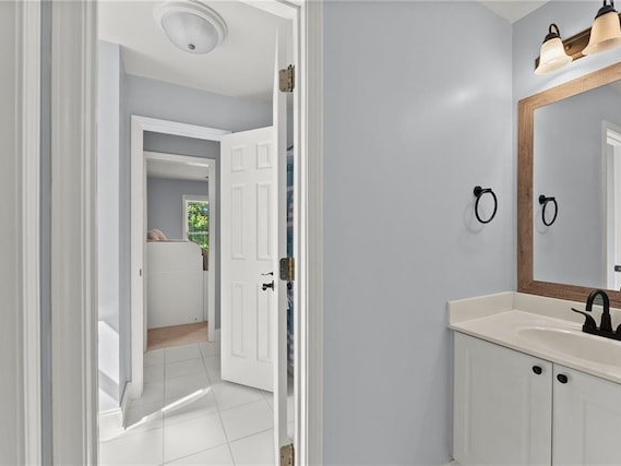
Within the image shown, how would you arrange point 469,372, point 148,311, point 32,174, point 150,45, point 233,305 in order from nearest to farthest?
point 32,174, point 469,372, point 150,45, point 233,305, point 148,311

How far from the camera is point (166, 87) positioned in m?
2.60

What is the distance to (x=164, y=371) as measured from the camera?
283 cm

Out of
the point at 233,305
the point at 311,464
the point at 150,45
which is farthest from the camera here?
the point at 233,305

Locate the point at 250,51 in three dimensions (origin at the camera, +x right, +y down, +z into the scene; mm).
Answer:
(-417, -1268, 2165)

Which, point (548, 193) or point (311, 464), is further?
point (548, 193)

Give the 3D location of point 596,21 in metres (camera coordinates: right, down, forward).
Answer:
(1.23, -0.91, 1.28)

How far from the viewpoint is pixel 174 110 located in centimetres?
263

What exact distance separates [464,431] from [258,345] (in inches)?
61.5

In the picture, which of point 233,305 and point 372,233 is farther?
point 233,305

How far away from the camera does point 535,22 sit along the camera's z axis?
64.8 inches

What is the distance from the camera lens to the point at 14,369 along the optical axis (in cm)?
69

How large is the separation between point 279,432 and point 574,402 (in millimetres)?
1105

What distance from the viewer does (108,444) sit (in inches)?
74.1

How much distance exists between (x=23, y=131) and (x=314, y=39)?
37.1 inches

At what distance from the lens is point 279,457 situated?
1264 millimetres

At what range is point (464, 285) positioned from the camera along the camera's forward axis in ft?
5.15

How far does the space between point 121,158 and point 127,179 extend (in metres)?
0.18

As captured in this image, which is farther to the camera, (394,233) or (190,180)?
(190,180)

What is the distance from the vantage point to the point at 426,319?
1.44 metres

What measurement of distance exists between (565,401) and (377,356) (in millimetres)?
684

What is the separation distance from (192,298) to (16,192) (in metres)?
3.92

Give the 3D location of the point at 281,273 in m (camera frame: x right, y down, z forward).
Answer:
(-0.12, 0.17, 1.27)
